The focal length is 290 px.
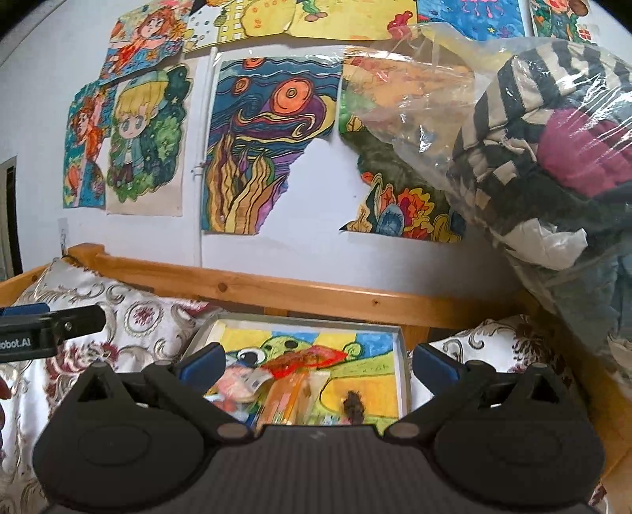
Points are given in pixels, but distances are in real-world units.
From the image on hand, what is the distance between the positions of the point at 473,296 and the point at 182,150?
68.0 cm

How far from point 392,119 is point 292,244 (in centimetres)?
30.1

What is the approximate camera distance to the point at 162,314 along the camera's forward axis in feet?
1.503

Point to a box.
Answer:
[402,356]

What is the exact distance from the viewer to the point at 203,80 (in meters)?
0.488

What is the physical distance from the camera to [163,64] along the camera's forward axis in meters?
0.482

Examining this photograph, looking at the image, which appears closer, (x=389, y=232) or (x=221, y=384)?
(x=221, y=384)

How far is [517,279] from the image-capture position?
0.509 metres

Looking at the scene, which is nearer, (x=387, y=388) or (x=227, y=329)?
(x=387, y=388)

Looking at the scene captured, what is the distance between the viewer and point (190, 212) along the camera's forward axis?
0.576m

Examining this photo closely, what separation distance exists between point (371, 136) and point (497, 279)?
37.6 cm

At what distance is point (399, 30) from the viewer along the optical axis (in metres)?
0.393

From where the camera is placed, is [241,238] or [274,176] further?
[241,238]

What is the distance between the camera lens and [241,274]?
531 mm

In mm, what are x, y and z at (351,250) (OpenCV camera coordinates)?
(62, -45, 552)

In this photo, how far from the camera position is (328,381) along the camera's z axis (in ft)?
1.420

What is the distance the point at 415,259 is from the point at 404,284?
5.2 centimetres

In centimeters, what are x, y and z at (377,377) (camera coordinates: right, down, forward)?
(9.1, 16.2, 43.5)
